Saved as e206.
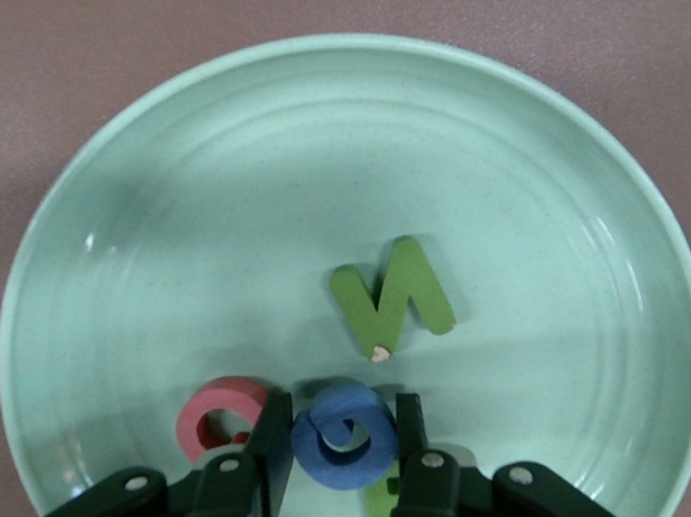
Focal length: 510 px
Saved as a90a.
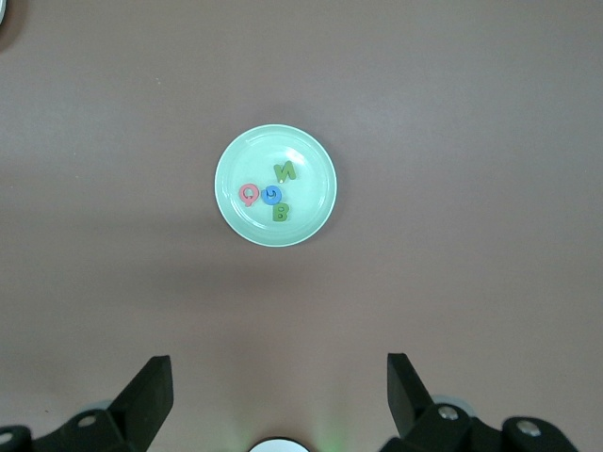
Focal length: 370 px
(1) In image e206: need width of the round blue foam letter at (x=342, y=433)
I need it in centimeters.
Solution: approx. 3.2 centimetres
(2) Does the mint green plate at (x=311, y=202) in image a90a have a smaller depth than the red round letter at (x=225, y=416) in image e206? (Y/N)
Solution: N
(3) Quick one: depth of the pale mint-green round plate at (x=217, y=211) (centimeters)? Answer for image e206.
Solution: approx. 15.0 centimetres
